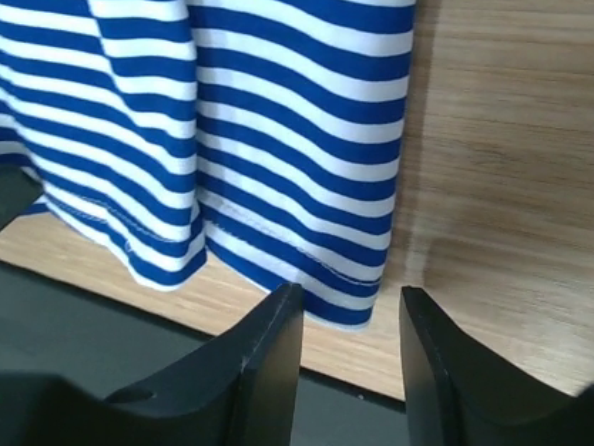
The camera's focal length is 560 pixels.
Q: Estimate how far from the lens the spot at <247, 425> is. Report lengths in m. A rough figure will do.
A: 0.08 meters
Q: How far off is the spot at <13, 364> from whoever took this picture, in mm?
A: 350 millimeters
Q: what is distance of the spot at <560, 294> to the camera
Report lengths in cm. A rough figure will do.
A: 13 centimeters
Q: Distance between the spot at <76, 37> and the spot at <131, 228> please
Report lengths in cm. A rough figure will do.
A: 6 centimeters
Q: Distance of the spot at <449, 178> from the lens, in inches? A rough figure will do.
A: 5 inches
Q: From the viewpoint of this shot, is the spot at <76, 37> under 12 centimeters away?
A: no
